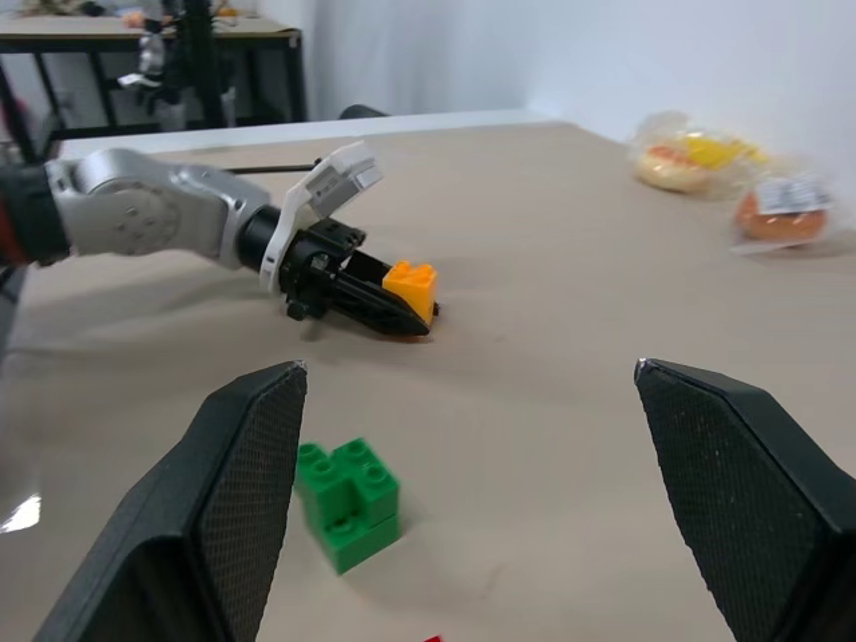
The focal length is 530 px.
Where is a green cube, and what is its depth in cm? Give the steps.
Location: (351, 500)
Edge pixels: (316, 444), (380, 549)
Span in the image = √((380 - 316)² + (549 - 444)²) = 123 px
Actual span ≈ 5.2 cm
Depth = focal length · actual span / span in the image = 530 · 5.2 / 123 = 22.4 cm
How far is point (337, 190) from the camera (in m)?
0.335
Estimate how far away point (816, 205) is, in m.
0.516
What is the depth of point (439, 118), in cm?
90.9
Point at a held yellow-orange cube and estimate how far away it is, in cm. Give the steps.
Location: (408, 285)
Edge pixels: (395, 265), (435, 300)
Span in the image = √((435 - 395)² + (300 - 265)²) = 53 px
Actual span ≈ 3.6 cm
Depth = focal length · actual span / span in the image = 530 · 3.6 / 53 = 36.0 cm
